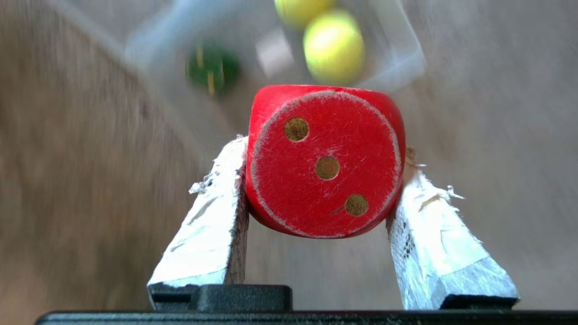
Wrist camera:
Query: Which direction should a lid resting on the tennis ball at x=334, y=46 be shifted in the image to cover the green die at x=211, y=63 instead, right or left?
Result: left
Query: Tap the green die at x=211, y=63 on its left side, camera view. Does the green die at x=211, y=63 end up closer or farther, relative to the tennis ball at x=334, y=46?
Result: closer
